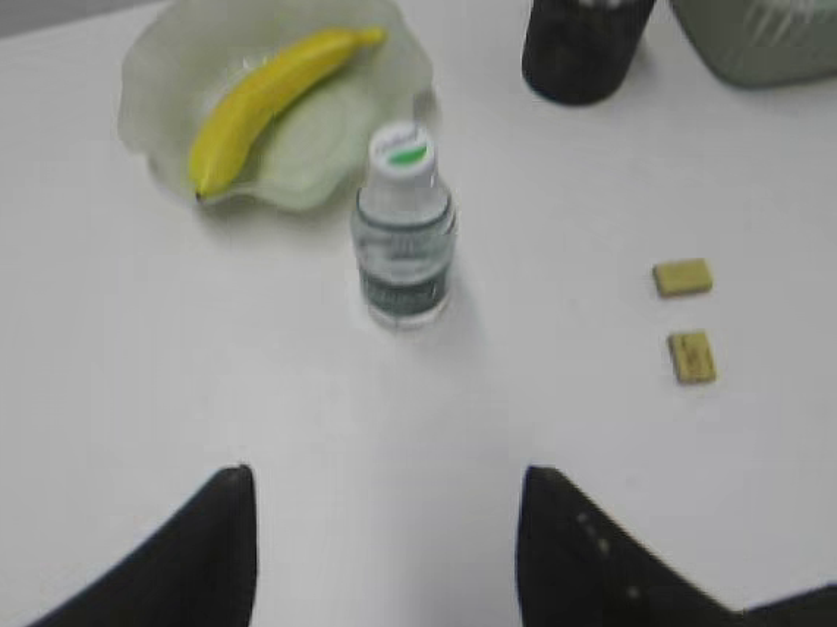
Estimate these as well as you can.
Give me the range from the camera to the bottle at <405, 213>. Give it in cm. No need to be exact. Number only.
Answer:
35
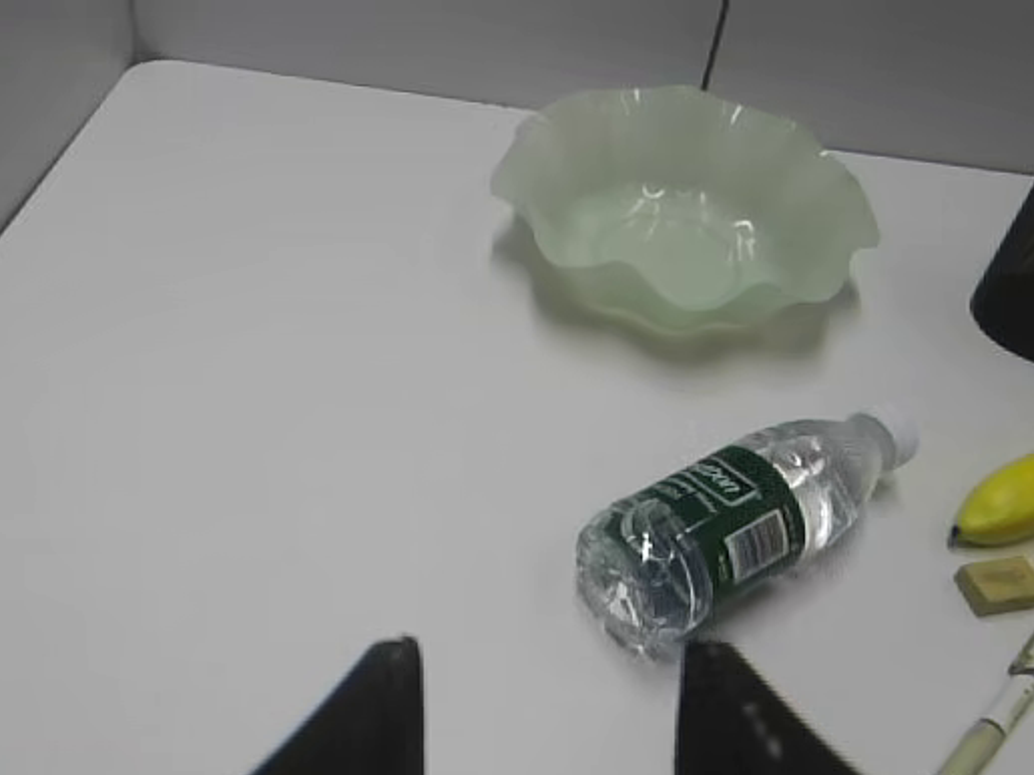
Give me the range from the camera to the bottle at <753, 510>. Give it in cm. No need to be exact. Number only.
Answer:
39
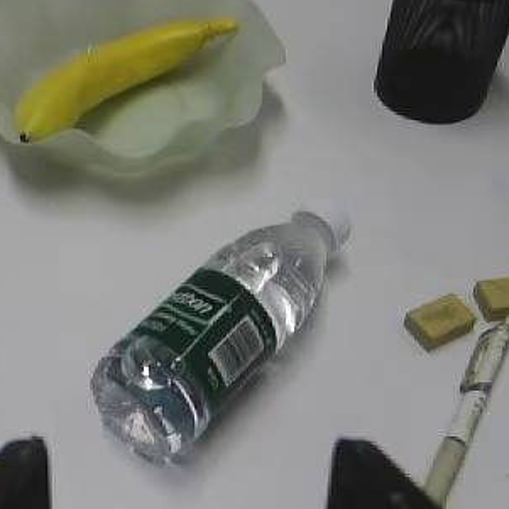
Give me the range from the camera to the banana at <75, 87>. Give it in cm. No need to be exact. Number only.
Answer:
53
